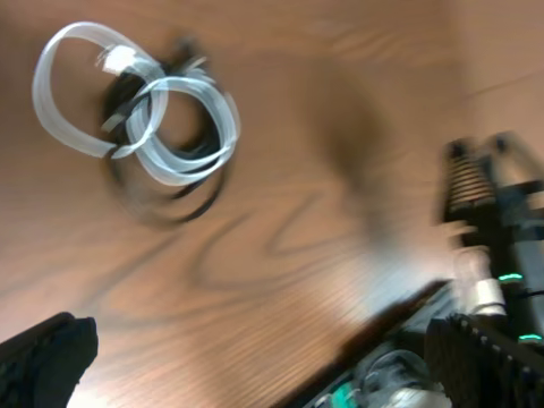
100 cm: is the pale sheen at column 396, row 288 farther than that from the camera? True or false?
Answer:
False.
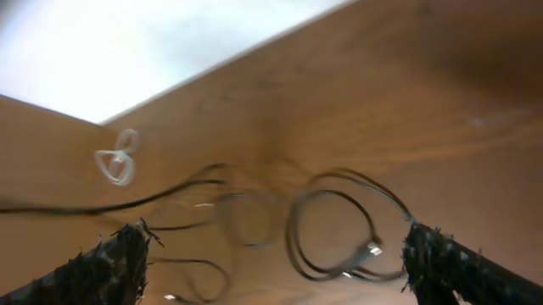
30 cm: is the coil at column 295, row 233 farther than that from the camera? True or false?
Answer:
True.
